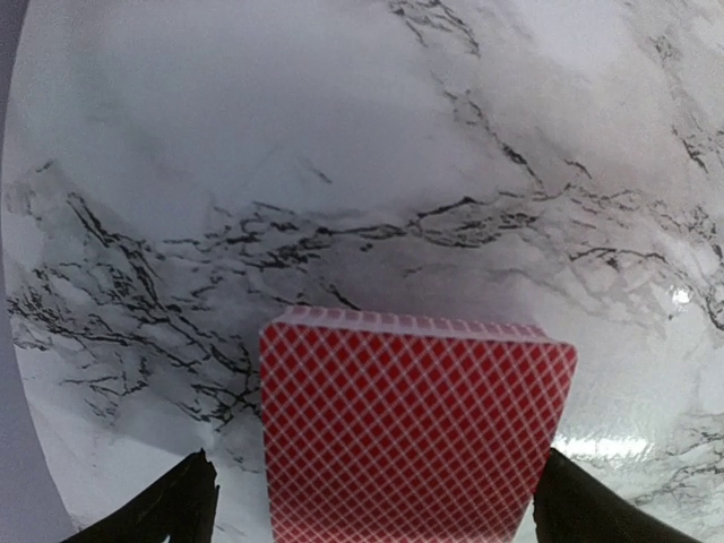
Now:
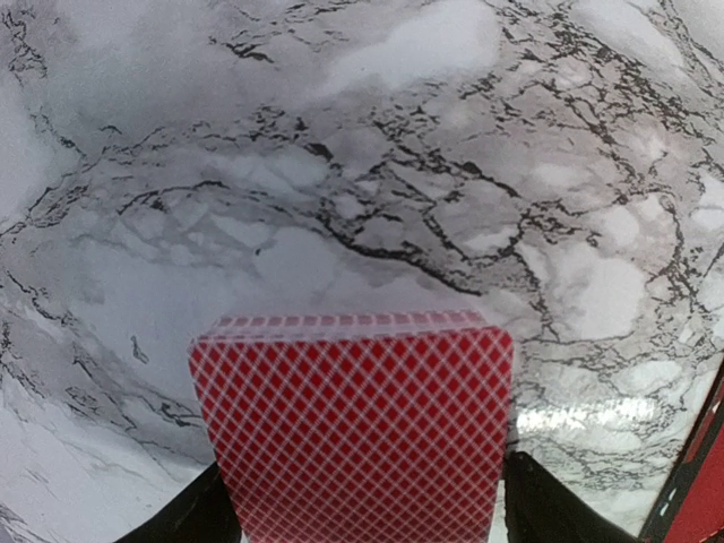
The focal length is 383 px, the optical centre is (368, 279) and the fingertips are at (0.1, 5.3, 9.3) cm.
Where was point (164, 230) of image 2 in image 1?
[611, 287]
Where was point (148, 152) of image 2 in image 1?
[615, 209]
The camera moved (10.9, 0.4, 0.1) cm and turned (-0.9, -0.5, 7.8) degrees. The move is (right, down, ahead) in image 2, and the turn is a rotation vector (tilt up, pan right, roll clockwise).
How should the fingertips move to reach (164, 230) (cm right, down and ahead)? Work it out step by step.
Match in image 1: (611, 287)
Lens distortion: too large to triangulate
Depth by eye ~ 8.1 cm
Right of the camera ~ -4.8 cm
Down from the camera ~ -1.1 cm
Offset = (right, down, depth) - fingertips = (-4.8, -1.1, 8.1) - (0.1, 5.3, 9.3) = (-4.9, -6.4, -1.2) cm
Would the fingertips close on that exact spot? no
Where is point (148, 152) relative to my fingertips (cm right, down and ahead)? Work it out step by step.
Match in image 1: (615, 209)
Lens distortion: too large to triangulate
Depth by eye ~ 7.6 cm
Right of the camera ~ -5.2 cm
Down from the camera ~ -3.0 cm
Offset = (right, down, depth) - fingertips = (-5.2, -3.0, 7.6) - (0.1, 5.3, 9.3) = (-5.3, -8.3, -1.7) cm
Would the fingertips close on that exact spot? no
